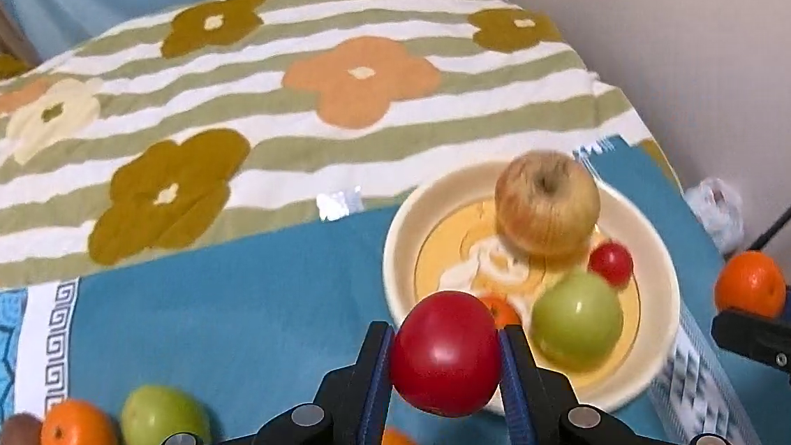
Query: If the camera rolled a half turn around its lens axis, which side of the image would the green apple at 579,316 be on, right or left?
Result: left
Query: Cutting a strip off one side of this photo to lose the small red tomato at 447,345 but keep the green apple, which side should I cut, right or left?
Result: left
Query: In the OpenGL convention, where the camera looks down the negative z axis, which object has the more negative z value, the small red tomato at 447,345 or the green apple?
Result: the green apple
